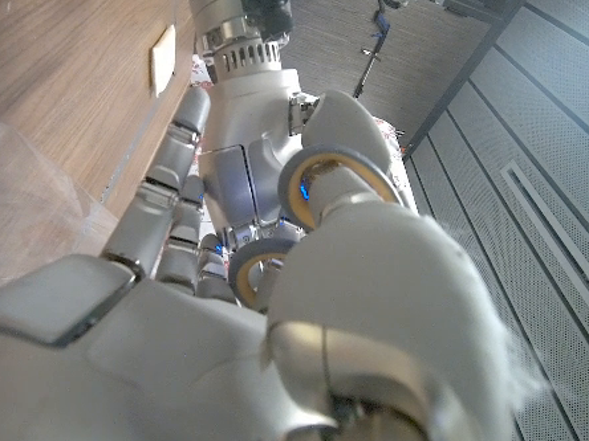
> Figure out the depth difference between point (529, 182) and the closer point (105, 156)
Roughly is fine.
around 1.2 metres
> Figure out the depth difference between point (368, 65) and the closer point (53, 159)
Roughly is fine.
around 1.7 metres
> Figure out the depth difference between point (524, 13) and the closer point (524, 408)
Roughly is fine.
around 0.5 metres
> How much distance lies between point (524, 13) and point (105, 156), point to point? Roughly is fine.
around 2.3 metres
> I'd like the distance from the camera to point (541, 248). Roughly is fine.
around 1.4 metres
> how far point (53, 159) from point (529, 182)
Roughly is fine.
around 1.8 metres
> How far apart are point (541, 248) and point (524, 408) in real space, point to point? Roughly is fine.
around 0.6 metres
